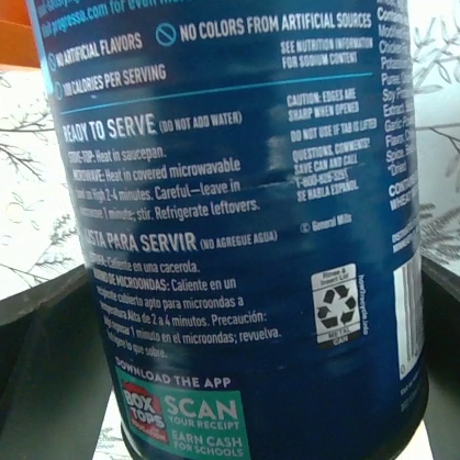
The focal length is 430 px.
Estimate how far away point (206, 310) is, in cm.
7.5
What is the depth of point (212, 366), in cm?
7.6
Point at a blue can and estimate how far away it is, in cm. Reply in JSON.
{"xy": [227, 70], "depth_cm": 6.7}
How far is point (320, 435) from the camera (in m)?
0.080
